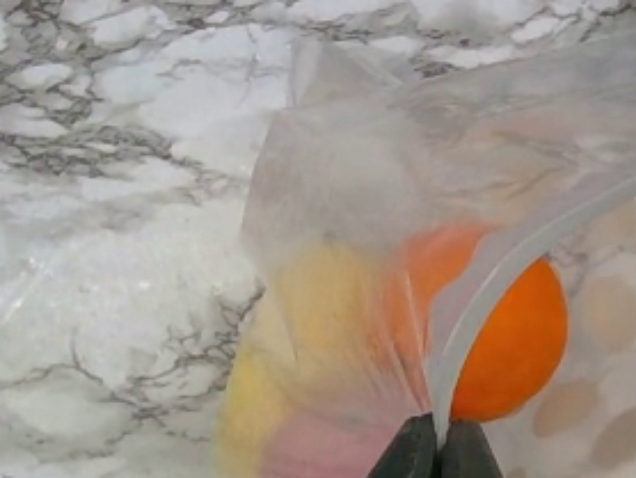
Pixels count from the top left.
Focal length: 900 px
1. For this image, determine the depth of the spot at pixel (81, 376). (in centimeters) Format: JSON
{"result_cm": 40.9}
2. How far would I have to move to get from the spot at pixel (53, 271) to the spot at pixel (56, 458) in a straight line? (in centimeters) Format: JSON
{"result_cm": 8.1}
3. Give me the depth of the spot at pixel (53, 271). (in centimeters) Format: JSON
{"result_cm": 41.4}
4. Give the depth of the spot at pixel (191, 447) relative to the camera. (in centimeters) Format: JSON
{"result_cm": 40.6}
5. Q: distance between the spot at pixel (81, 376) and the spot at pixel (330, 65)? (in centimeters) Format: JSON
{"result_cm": 17.5}
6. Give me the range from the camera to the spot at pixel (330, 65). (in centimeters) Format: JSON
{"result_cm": 41.8}
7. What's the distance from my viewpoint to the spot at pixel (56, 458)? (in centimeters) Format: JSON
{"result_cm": 40.6}
